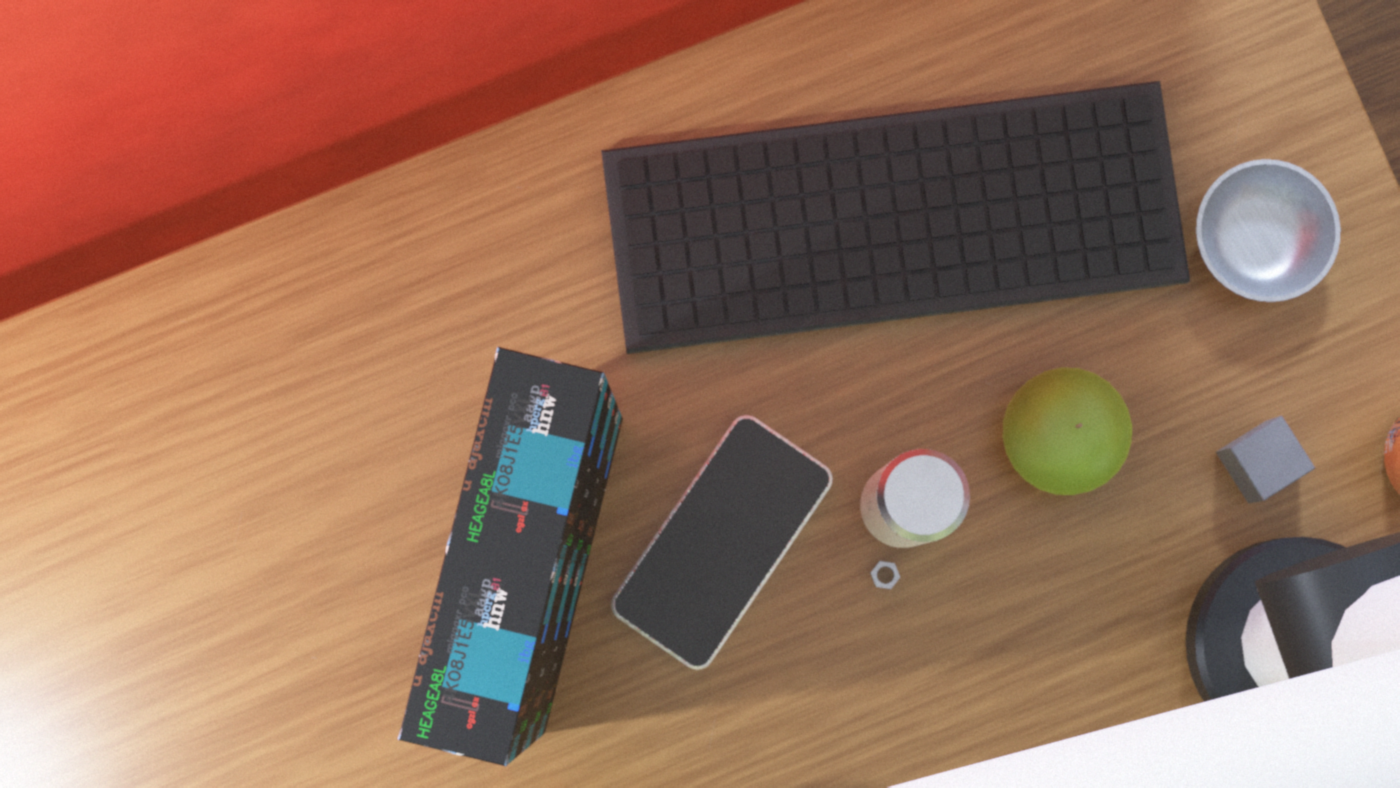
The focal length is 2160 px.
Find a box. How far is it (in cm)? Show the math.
Pixel: (514, 560)
Edges: (466, 756), (564, 363)
Apparent size = √((564 − 466)² + (756 − 363)²) = 405 px
Physical size ≈ 20.2 cm
Distance from the camera = focal length × physical size / apparent size = 2160 × 20.2 / 405 = 107.7 cm
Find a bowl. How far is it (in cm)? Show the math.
Pixel: (1268, 230)
Edges: (1197, 230), (1339, 230)
Apparent size = 1339 − 1197 = 142 px
Physical size ≈ 8.7 cm
Distance from the camera = focal length × physical size / apparent size = 2160 × 8.7 / 142 = 132.3 cm
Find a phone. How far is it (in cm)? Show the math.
Pixel: (721, 542)
Edges: (653, 642), (790, 442)
Apparent size = √((790 − 653)² + (642 − 442)²) = 242 px
Physical size ≈ 15.2 cm
Distance from the camera = focal length × physical size / apparent size = 2160 × 15.2 / 242 = 135.7 cm
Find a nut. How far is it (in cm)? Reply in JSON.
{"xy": [892, 581], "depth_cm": 134.6}
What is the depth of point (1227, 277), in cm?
135.7
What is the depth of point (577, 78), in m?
1.62
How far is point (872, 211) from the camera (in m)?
1.36
